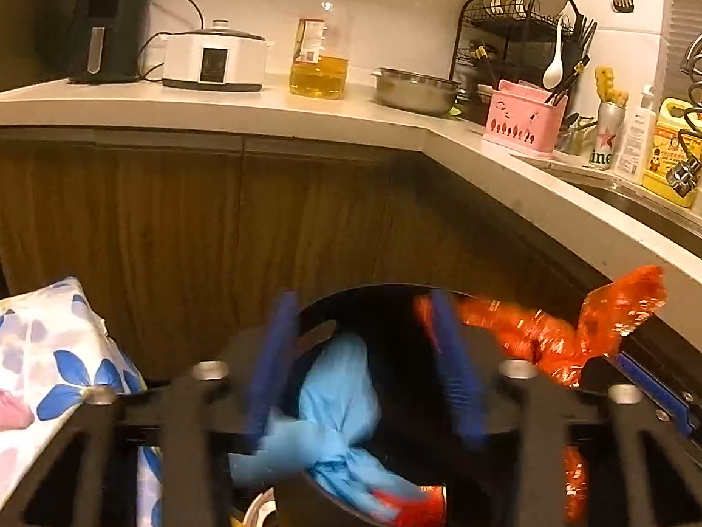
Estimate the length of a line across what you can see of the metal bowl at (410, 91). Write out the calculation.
Real size ≈ 24.3 cm
Edge pixels: (376, 85), (455, 100)
Size in the image = √((455 - 376)² + (100 - 85)²) = 80 px
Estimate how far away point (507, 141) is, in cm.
72.1
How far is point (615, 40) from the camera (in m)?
0.819
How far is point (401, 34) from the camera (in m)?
1.192
